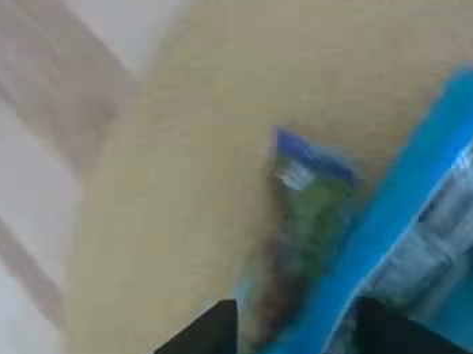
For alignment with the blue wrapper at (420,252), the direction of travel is right.
